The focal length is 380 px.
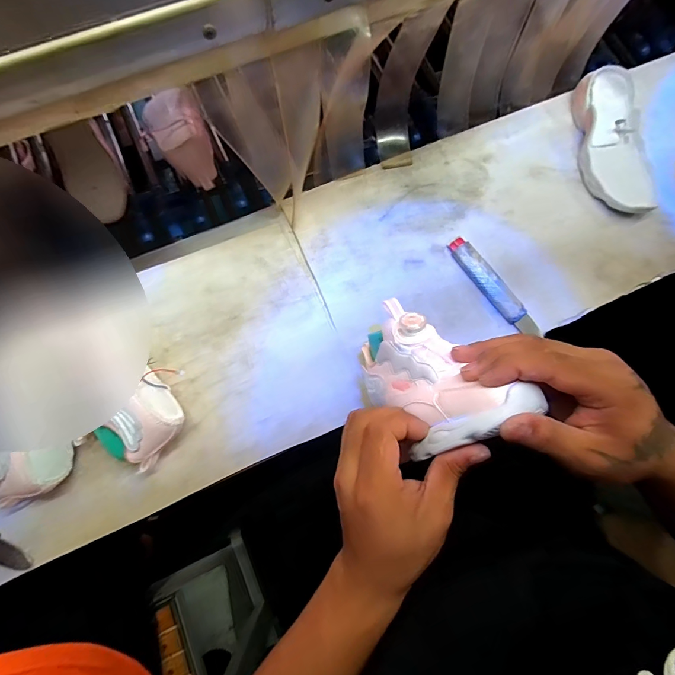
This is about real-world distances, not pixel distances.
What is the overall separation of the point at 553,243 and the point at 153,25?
0.475 meters

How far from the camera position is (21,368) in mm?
398

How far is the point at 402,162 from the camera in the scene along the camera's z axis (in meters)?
0.514

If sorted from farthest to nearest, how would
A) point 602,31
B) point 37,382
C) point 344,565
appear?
point 602,31 → point 37,382 → point 344,565

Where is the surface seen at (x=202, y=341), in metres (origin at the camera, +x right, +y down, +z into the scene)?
(-0.161, 0.005, 0.462)

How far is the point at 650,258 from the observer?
18.79 inches

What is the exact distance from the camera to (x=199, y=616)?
0.819 metres

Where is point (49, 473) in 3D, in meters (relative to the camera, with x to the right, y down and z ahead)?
(-0.286, 0.135, 0.386)

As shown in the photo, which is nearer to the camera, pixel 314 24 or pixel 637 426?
pixel 637 426

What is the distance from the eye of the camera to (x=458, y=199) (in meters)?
0.502

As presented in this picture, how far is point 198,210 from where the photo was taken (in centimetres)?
54.7

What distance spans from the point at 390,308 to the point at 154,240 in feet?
1.214

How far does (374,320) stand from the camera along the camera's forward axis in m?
0.466

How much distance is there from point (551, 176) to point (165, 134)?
51.7 cm

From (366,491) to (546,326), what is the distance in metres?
0.334

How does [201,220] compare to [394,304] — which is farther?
[201,220]

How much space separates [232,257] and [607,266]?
47.4 cm

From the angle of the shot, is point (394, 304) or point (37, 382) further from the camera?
point (37, 382)

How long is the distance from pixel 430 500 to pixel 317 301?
270mm

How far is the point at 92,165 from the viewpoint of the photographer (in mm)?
514

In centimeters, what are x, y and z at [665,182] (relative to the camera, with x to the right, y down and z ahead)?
(43.7, -20.7, 50.2)

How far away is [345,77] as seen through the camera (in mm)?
382

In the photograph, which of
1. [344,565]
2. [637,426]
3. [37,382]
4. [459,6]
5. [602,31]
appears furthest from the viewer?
[602,31]
